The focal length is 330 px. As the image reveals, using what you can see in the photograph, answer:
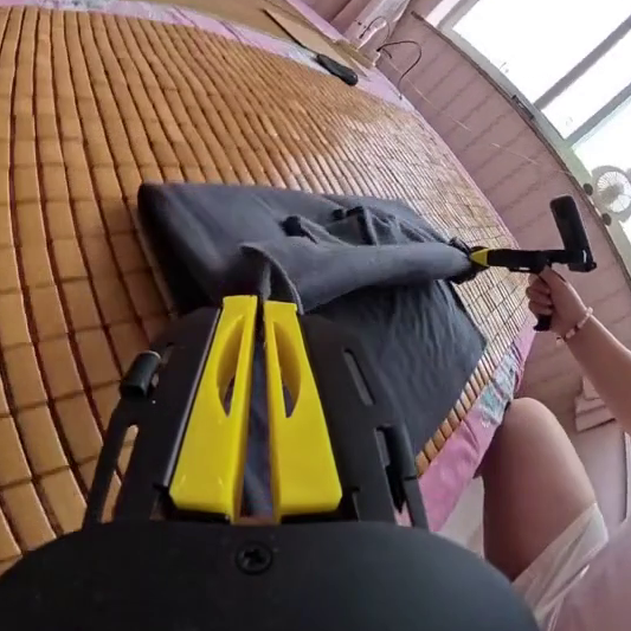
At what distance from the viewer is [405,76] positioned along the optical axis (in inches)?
73.61

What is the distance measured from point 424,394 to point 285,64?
0.859 meters

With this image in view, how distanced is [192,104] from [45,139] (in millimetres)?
242

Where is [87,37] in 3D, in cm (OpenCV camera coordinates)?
(-37.1, -47.5, 34.8)

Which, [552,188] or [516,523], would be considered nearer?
[516,523]

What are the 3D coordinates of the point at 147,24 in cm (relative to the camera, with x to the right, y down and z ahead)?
(-32.7, -60.5, 46.3)

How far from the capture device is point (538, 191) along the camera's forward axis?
168.0 cm

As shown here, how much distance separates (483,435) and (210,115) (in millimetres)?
666

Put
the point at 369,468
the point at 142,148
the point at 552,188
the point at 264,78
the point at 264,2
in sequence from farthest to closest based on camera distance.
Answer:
the point at 552,188
the point at 264,2
the point at 264,78
the point at 142,148
the point at 369,468

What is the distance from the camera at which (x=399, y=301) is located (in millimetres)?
453

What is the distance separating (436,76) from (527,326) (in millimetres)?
1791

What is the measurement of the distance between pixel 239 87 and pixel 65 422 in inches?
23.88

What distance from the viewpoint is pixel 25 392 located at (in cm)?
16.3

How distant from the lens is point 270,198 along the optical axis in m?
0.380

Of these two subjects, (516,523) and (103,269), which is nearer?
(103,269)

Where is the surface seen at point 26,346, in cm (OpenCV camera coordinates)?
(-19.8, 2.5, 17.4)

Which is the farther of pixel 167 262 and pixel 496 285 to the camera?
pixel 496 285

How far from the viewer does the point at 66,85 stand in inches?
11.15

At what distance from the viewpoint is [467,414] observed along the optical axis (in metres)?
0.485

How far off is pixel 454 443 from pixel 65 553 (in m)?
0.483

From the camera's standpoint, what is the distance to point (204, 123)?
0.411 metres

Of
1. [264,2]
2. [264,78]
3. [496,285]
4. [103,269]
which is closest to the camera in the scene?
[103,269]

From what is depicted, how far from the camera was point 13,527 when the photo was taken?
124mm
